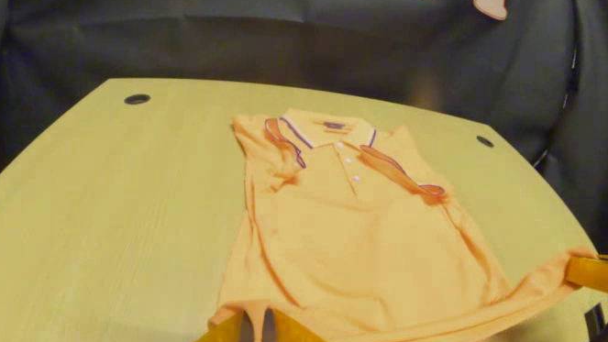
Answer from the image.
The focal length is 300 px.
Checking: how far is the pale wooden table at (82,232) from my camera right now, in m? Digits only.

0.259

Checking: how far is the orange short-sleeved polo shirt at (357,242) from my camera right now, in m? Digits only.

0.324

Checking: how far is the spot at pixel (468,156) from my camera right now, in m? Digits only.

0.596

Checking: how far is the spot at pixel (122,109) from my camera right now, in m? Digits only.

0.523

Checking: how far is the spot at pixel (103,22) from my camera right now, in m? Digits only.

0.574

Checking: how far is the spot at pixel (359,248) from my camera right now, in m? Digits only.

0.318

